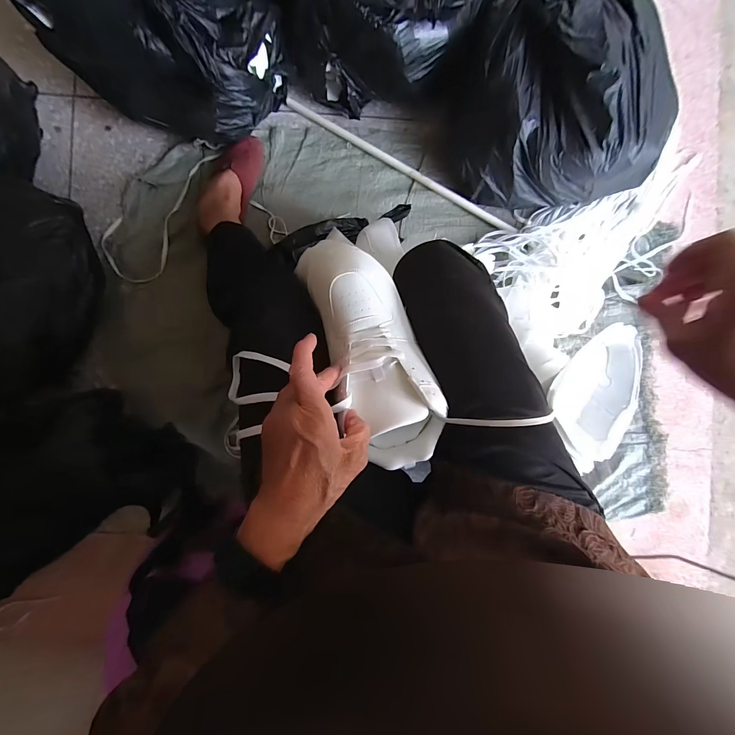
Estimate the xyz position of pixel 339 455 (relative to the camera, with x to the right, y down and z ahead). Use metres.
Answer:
(-0.022, 0.071, 0.273)

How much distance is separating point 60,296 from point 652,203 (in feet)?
4.281

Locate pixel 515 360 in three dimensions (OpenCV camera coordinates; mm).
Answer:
(171, -8, 395)

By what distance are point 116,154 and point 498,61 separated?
851 millimetres

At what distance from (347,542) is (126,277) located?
0.808 meters

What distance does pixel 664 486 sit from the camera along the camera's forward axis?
32.17 inches

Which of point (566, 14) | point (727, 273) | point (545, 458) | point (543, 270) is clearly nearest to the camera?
point (727, 273)

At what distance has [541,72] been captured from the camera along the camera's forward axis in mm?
591

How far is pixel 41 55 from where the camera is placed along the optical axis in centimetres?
80.8

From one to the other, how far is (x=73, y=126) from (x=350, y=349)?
0.995 metres

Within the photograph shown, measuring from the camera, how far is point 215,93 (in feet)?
1.957

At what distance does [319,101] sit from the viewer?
74.9 centimetres

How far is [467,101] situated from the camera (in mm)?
655

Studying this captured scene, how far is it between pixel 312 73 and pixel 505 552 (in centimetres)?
91.4

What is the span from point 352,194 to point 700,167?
32.52 inches

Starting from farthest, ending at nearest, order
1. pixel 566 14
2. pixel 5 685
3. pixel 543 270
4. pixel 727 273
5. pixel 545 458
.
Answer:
1. pixel 5 685
2. pixel 543 270
3. pixel 566 14
4. pixel 545 458
5. pixel 727 273

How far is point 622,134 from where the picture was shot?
59.5 cm

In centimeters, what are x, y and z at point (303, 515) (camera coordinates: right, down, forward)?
(-5.0, 11.5, 26.5)

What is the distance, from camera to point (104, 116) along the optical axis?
2.653 feet

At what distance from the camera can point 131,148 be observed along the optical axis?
80.7cm

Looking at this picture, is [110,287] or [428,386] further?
[110,287]

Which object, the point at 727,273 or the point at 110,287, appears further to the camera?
the point at 110,287

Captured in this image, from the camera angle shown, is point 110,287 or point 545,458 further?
point 110,287
